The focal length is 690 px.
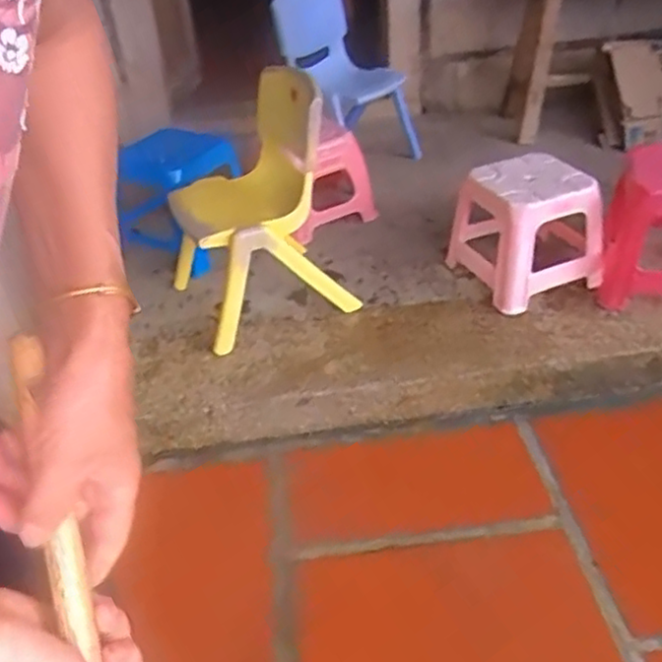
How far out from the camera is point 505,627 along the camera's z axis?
1.056 m

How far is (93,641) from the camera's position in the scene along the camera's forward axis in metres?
0.382

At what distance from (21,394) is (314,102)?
0.979m

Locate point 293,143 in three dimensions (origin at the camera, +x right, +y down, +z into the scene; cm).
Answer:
(-8.1, -40.2, 147.4)

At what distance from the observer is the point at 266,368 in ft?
4.515

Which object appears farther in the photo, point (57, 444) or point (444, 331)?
point (444, 331)

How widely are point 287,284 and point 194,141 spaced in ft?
1.284

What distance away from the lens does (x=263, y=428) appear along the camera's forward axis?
136.3 cm

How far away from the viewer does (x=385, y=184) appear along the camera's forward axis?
199.9 cm

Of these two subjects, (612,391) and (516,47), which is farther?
(516,47)

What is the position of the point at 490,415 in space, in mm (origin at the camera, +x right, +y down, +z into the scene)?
(323, 171, 1398)

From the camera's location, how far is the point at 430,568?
1.160 m

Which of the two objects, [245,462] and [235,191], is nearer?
[245,462]

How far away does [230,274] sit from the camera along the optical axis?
4.446 ft

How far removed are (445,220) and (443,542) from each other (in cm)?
87.9

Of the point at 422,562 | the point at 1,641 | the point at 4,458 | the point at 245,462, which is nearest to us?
the point at 1,641

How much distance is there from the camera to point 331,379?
4.441 feet

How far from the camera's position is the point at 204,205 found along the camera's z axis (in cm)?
153.2

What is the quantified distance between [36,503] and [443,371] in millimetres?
1056

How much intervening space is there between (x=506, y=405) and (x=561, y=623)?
45.0 centimetres

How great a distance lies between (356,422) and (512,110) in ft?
3.898

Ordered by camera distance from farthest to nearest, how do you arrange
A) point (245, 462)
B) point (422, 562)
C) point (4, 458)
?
point (245, 462)
point (422, 562)
point (4, 458)

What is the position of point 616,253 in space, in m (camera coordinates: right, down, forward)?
(0.596, -0.162, 1.439)
